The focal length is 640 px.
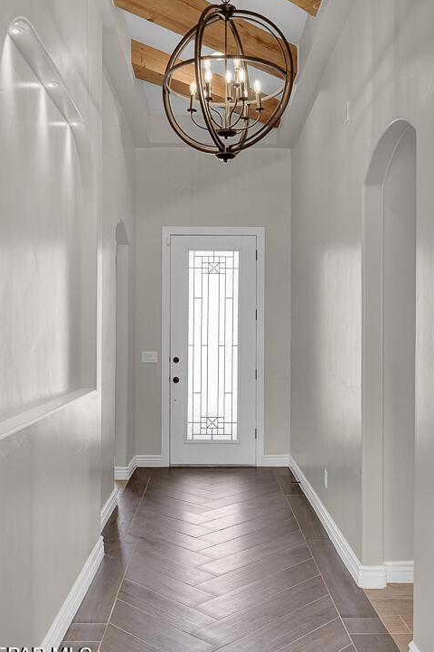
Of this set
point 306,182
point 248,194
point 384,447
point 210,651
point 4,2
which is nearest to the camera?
point 4,2

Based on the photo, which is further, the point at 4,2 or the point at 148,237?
the point at 148,237

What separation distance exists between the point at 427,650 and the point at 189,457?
162 inches

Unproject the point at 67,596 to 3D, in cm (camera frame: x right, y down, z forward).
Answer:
(-69, 125, 294)

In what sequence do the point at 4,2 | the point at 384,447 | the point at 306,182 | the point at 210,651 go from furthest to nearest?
the point at 306,182, the point at 384,447, the point at 210,651, the point at 4,2

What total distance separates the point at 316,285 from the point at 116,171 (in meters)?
1.79

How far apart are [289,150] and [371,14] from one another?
3.19 meters

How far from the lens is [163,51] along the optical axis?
16.9ft

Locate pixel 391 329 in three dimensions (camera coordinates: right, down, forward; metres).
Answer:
(0.90, 0.02, 3.32)

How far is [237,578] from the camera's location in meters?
3.48

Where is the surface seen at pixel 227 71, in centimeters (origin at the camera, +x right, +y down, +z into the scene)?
(5, -113, 283)

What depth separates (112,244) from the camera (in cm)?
478

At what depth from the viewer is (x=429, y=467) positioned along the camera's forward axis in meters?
2.32

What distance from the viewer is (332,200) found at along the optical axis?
4191 millimetres

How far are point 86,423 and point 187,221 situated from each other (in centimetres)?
335

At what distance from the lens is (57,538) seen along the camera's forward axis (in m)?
2.77

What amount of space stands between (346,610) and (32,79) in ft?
9.12

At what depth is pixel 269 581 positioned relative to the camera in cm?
345

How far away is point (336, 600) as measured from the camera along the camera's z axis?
125 inches

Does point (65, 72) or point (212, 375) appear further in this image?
point (212, 375)

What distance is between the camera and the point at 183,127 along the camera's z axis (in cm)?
629

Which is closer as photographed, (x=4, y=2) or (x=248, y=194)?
(x=4, y=2)

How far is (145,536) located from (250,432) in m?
2.34
